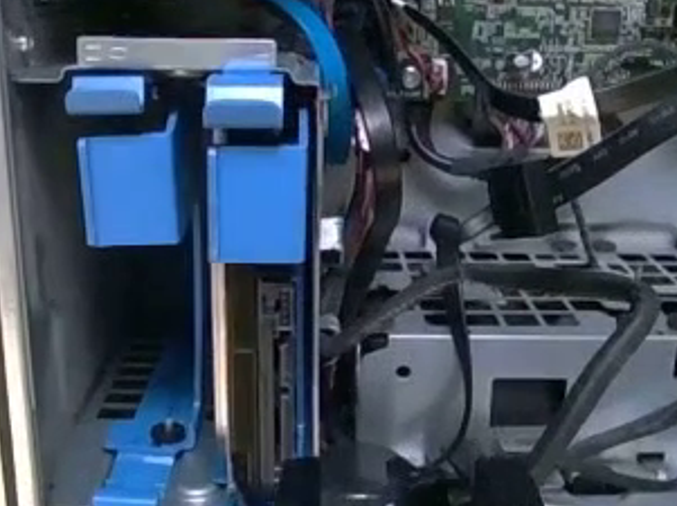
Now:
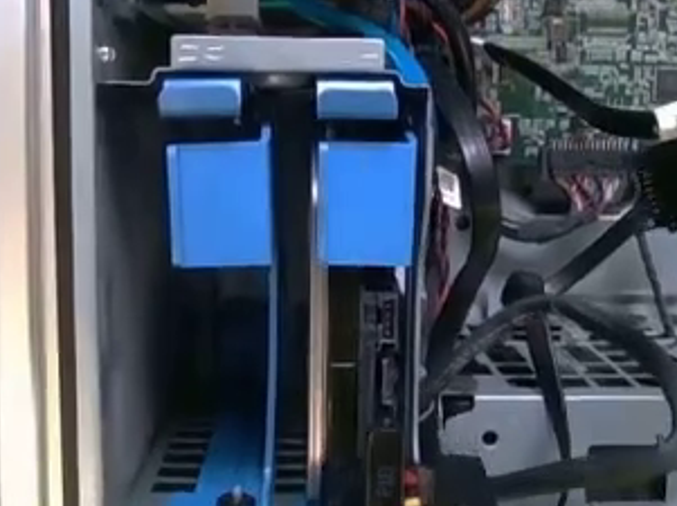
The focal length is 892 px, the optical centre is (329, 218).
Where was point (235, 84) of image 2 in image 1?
[138, 82]
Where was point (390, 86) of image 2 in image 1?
[277, 91]
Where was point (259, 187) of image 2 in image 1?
[165, 175]
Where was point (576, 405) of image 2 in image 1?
[483, 345]
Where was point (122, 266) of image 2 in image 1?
[54, 229]
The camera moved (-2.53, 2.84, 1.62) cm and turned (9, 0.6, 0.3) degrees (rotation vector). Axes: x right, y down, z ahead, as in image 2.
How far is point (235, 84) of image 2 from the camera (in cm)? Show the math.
Match in image 1: (138, 82)
Lens distortion: small
With the camera's turn undone = (138, 82) rotated by (-9, -0.6, -0.3) degrees = (130, 224)
Parallax in y = 224 − 84 = 140 px
Pixels from centre = 224 − 218 = 6 px
Depth = (focal length × move down − pixels from centre × move ahead) ÷ parallax = (892 × 2.84 − 6 × 1.62) ÷ 140 = (2533.28 − 9.72) ÷ 140 = 2523.56 ÷ 140 = 18.0 cm
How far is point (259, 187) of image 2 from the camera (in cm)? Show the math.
Match in image 1: (165, 175)
Lens distortion: small
With the camera's turn undone = (165, 175) rotated by (-9, -0.6, -0.3) degrees = (155, 316)
Parallax in y = 316 − 187 = 129 px
Pixels from centre = 316 − 218 = 98 px
Depth = (focal length × move down − pixels from centre × move ahead) ÷ parallax = (892 × 2.84 − 98 × 1.62) ÷ 129 = (2533.28 − 158.76) ÷ 129 = 2374.52 ÷ 129 = 18.4 cm
